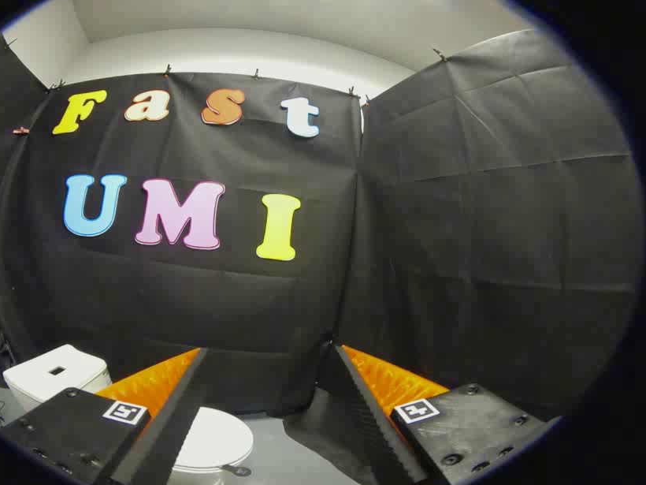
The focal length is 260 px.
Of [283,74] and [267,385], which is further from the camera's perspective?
[283,74]

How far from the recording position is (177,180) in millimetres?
929

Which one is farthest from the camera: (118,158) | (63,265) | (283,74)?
(283,74)

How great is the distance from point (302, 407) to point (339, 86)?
2079 mm

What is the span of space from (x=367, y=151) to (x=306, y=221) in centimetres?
51.1

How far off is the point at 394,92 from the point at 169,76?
1185 millimetres

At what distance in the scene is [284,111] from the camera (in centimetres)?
113.6

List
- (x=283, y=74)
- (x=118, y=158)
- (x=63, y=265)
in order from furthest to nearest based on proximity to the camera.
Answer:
(x=283, y=74), (x=118, y=158), (x=63, y=265)

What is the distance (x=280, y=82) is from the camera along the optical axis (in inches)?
45.44

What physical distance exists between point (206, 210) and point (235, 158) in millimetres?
301

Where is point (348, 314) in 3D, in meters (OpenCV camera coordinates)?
(0.122, 0.361, 1.105)

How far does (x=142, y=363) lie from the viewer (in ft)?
2.547

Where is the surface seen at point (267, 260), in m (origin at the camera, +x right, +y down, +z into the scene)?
(-0.227, 0.086, 1.043)

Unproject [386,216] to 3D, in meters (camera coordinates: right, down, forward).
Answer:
(0.268, -0.123, 1.057)

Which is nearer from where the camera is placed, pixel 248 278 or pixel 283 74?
pixel 248 278

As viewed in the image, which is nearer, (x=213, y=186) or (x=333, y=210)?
(x=213, y=186)

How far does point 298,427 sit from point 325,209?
1.263 meters

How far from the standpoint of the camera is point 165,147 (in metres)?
0.914

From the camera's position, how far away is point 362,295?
108.1cm

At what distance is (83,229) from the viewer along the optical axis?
73.2cm

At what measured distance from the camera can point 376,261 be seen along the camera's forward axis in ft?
3.515

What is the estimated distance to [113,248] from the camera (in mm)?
788

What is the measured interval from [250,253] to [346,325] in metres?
0.553
